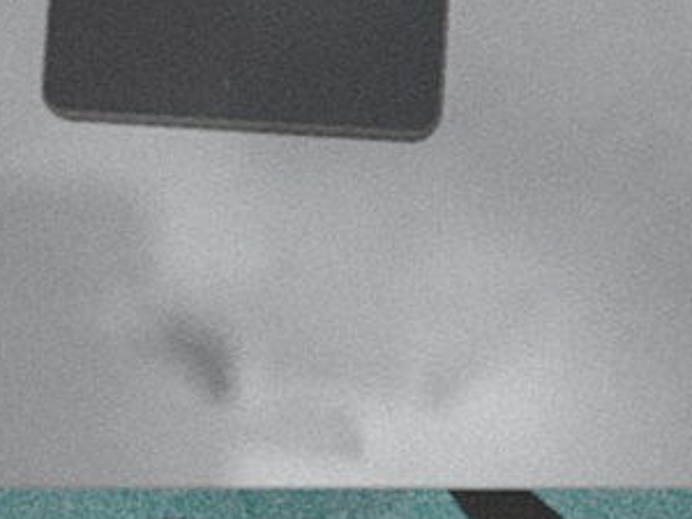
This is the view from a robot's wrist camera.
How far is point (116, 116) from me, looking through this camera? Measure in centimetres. I'd say 20.0 cm.
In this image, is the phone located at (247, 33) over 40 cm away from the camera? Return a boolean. false
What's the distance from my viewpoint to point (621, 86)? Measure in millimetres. Looks like 222 mm.
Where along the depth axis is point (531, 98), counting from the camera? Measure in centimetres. That's 21.9 cm.
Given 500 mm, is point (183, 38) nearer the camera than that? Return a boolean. true
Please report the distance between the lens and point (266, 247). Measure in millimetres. Close to 208 mm.
